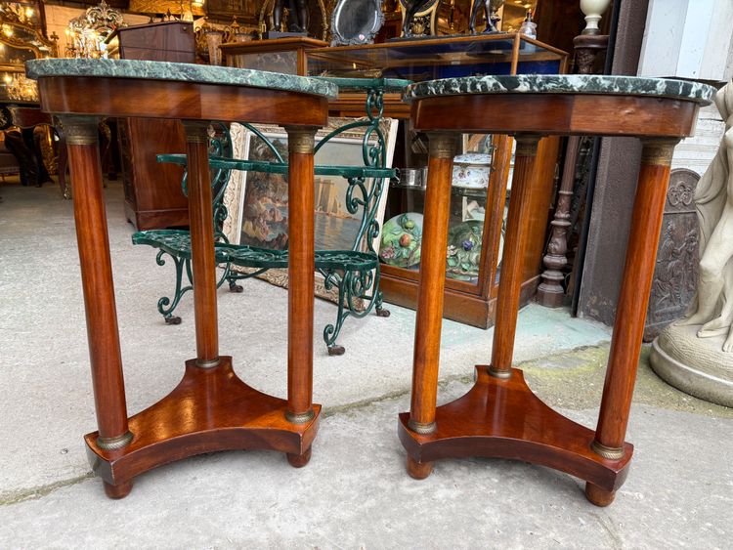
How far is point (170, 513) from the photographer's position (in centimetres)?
124

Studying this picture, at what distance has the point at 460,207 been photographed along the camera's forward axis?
8.64 ft

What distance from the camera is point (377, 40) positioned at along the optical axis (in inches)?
203

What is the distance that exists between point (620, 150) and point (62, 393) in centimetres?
235

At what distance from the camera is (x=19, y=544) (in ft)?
3.73

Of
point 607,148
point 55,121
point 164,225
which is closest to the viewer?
point 607,148

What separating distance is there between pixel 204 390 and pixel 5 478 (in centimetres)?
51

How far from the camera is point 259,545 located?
116cm

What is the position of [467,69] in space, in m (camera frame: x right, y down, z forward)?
(0.48, -0.98, 2.60)

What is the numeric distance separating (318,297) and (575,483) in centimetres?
166

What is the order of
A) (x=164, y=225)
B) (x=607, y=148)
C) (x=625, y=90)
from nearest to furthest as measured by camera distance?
(x=625, y=90) < (x=607, y=148) < (x=164, y=225)

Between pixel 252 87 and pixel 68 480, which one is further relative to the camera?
pixel 68 480

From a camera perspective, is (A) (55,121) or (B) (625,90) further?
(A) (55,121)

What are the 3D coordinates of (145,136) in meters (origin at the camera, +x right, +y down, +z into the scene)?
(-1.62, -1.02, 4.01)

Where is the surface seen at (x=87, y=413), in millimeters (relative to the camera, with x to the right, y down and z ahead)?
(-834, 415, 1632)

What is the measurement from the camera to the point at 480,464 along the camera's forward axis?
1463 millimetres

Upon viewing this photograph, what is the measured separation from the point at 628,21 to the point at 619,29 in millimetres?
44

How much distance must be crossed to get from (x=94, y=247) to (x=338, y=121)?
185 cm

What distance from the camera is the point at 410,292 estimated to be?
8.87ft

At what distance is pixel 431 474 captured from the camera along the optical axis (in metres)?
1.42

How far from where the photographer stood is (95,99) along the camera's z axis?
39.6 inches

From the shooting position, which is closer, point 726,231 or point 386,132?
point 726,231

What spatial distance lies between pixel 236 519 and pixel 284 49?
256 centimetres
